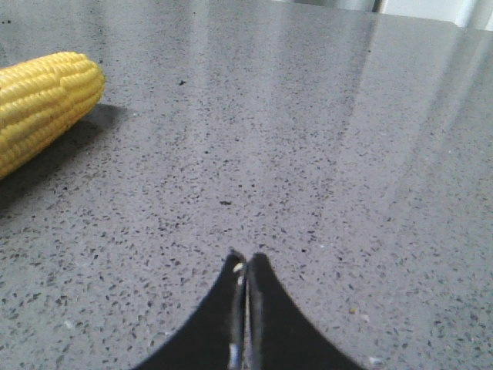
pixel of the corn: (42,104)
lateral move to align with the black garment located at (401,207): Not in frame.
